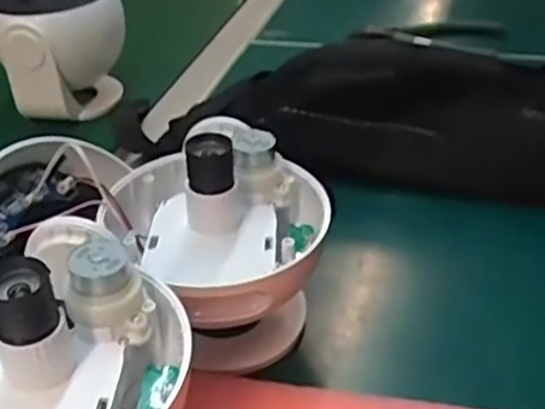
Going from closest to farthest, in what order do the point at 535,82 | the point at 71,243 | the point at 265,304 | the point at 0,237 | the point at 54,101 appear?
the point at 71,243, the point at 265,304, the point at 0,237, the point at 535,82, the point at 54,101

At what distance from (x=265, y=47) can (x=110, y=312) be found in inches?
20.98

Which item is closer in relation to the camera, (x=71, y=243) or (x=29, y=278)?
(x=29, y=278)

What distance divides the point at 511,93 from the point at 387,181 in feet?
0.327

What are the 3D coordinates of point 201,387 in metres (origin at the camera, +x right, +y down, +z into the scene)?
(-0.035, 0.090, 0.346)

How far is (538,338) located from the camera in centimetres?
48.3

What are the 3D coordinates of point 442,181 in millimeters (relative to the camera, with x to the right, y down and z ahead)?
(117, -16, 496)

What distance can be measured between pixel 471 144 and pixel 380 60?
3.39 inches

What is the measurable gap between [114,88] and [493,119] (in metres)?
0.351

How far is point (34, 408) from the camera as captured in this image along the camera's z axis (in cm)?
25.8

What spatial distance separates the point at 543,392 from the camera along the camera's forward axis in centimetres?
48.7

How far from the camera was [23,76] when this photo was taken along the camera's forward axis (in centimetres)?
58.4

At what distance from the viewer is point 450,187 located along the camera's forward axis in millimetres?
495

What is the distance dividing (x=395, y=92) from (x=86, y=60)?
26.1 cm

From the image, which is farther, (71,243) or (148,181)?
(148,181)

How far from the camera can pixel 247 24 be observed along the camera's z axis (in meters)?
1.094

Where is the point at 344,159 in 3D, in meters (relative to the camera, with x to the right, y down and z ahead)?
(0.051, -0.032, 0.506)

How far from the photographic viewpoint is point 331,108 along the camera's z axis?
19.97 inches

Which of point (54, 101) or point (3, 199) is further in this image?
point (54, 101)

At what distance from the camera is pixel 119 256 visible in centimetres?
28.1

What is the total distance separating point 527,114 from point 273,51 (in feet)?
1.113

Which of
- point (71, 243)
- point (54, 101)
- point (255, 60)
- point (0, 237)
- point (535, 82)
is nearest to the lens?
point (71, 243)

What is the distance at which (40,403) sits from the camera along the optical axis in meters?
0.260
